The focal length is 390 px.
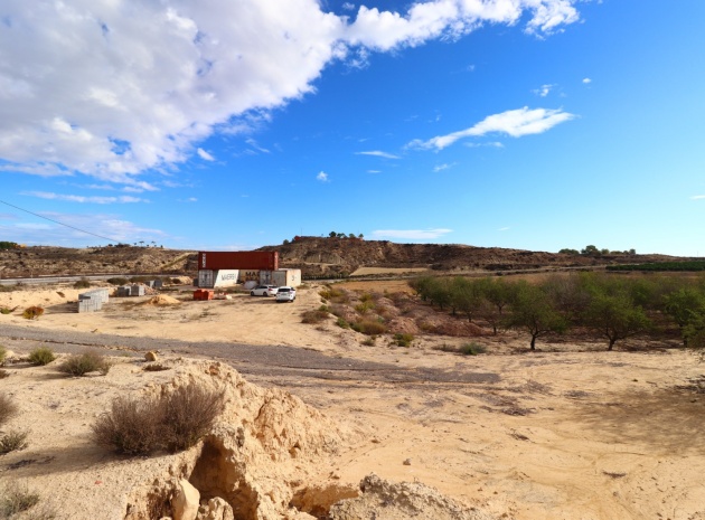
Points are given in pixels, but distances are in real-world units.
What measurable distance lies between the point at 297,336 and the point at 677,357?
2453 cm

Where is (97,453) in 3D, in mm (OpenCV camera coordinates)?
(-4008, 3048, 6164)

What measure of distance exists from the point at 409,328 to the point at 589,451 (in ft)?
76.0

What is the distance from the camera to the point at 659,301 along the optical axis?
37.7 m

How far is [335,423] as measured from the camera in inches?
455

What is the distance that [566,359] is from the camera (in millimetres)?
23734

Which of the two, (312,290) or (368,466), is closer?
(368,466)

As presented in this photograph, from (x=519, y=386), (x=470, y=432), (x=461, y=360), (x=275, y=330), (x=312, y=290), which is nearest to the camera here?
(x=470, y=432)

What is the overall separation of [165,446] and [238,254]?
5193cm

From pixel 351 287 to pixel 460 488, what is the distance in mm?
56623

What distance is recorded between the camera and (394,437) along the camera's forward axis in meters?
11.5

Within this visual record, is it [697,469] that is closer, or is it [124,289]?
[697,469]

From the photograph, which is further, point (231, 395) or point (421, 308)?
point (421, 308)

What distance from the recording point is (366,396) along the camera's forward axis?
1545cm

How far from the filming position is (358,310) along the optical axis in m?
39.5

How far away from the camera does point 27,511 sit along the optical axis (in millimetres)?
4508

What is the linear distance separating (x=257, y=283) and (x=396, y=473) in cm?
4794

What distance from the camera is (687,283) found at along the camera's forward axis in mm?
41625

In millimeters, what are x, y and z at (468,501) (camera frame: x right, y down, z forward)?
(2236, 4666, 7559)

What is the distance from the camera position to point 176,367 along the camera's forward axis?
37.4 feet

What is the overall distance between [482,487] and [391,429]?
3.87 metres

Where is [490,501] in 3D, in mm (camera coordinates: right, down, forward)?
(2766, 4837, 7836)

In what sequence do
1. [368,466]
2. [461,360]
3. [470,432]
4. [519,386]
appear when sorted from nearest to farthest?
[368,466] < [470,432] < [519,386] < [461,360]
